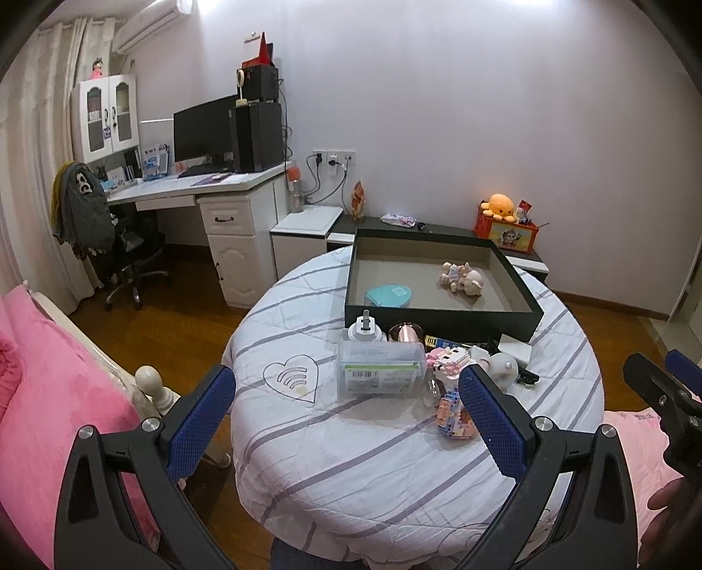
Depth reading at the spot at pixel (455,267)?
0.43 m
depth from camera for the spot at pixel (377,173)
1.42 m
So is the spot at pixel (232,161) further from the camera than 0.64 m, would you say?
yes
